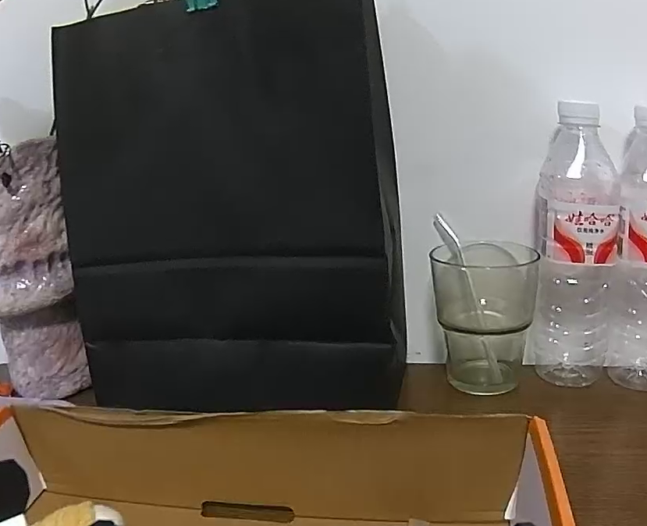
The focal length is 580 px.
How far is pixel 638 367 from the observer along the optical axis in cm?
43.5

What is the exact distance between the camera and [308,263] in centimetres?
39.8

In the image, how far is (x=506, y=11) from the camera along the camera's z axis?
1.400ft

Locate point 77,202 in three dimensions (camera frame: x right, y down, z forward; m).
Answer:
(-0.191, -0.054, 0.429)

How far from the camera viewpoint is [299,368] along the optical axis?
0.419 m

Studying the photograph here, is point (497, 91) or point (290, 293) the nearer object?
point (290, 293)

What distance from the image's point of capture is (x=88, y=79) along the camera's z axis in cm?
40.9

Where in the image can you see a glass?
[482,318]

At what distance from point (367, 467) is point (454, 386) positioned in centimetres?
19.1

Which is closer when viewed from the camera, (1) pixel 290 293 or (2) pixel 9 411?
(2) pixel 9 411

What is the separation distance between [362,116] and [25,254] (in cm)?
30.5

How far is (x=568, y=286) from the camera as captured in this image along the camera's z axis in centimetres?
42.2

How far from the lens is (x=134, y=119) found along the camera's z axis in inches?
16.11

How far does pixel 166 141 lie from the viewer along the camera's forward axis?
1.337ft

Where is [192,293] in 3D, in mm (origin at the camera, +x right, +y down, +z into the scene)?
(-98, 21, 428)

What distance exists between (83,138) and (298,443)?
28.6cm

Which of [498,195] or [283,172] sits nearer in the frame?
[283,172]

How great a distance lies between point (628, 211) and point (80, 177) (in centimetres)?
41.7
